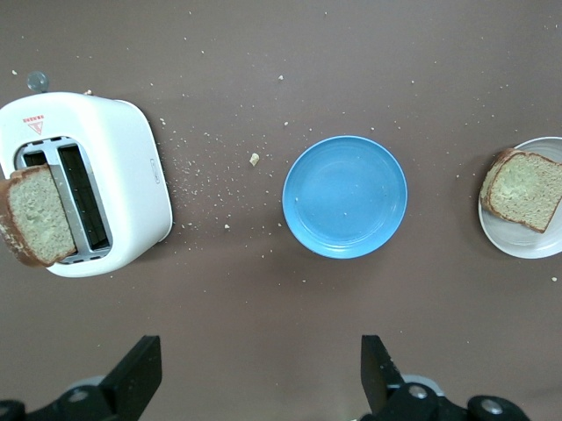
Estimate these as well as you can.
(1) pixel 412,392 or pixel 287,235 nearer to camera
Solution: pixel 412,392
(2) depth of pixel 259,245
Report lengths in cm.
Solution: 58.2
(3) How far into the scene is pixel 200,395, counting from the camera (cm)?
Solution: 64.9
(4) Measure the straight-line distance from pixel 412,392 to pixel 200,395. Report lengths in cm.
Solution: 65.1
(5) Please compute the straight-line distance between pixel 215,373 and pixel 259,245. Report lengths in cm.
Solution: 26.8
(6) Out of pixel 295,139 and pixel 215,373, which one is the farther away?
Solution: pixel 215,373
